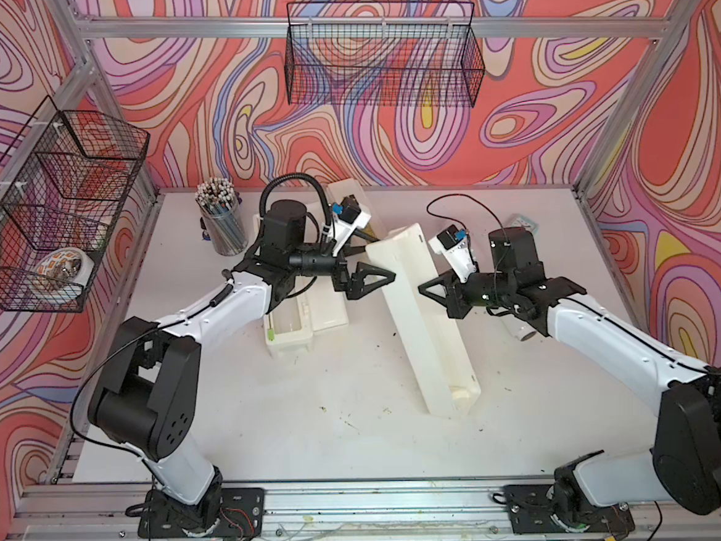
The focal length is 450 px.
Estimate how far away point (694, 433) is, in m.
0.42
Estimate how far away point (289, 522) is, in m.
0.74
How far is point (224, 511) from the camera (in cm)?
74.4
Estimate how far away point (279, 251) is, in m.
0.70
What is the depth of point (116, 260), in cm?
109.9
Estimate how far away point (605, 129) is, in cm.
111.5
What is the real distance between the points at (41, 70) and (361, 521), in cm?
97.4
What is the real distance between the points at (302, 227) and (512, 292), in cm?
33.3
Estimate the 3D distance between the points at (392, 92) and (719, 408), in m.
0.83
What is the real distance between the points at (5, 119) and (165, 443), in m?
0.61
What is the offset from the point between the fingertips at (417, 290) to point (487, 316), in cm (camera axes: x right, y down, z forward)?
10.4, 3.2, -8.1
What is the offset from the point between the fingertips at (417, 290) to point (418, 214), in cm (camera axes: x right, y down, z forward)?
-1.3, -13.7, -9.3
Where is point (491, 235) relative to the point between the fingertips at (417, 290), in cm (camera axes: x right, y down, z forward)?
9.6, -10.4, -12.9
